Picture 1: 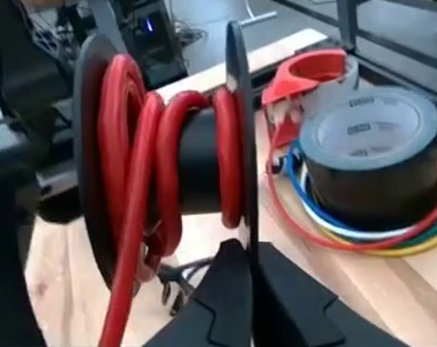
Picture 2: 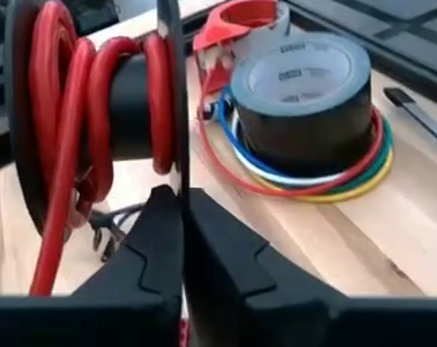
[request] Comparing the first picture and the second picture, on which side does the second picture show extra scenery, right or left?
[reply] right
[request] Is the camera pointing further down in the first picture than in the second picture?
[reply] no
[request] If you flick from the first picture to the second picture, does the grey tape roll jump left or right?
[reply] left
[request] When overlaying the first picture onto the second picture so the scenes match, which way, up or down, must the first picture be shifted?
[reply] up
